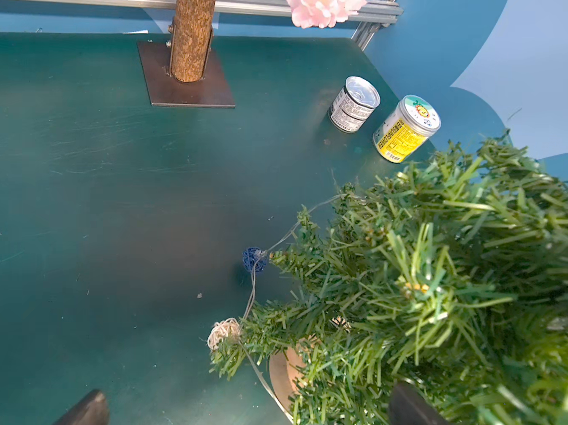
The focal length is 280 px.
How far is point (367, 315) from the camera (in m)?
0.14
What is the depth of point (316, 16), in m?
0.30
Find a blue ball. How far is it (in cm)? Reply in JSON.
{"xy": [253, 255], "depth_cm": 37.0}
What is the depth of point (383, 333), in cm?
13.0
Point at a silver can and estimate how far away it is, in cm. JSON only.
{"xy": [357, 100], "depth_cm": 51.2}
